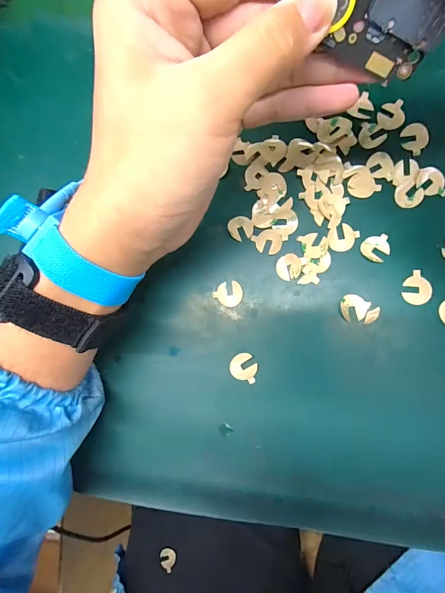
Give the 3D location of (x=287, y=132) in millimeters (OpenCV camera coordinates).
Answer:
(45, -114, 234)

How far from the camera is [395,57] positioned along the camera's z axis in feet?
0.47

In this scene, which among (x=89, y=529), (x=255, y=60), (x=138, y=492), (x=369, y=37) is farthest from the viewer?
(x=89, y=529)

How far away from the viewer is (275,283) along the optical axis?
0.23 m

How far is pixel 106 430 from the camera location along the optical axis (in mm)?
234

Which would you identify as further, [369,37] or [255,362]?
[255,362]

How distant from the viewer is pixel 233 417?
22.0cm

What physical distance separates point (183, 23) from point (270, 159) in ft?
0.37

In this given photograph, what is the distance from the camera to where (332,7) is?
5.09 inches

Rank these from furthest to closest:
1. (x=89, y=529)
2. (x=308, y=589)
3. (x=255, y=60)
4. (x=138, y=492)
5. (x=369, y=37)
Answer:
(x=89, y=529) → (x=308, y=589) → (x=138, y=492) → (x=369, y=37) → (x=255, y=60)

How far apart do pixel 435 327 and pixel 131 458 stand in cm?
21.3

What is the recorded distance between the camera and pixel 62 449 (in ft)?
0.63

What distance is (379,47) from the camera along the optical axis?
0.466ft

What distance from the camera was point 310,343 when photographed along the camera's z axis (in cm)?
22.1

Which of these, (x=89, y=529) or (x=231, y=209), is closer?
(x=231, y=209)

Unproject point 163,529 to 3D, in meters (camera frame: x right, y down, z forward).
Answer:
(-0.067, 0.265, 0.384)

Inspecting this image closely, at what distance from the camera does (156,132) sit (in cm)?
12.6

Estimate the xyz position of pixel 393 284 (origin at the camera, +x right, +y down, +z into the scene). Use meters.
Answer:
(0.109, -0.007, 0.214)

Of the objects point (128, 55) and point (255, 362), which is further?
point (255, 362)

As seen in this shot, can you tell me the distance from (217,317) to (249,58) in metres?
0.15

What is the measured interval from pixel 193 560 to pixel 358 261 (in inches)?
14.16

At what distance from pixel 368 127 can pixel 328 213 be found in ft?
0.21

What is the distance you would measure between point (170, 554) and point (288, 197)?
39.0 centimetres
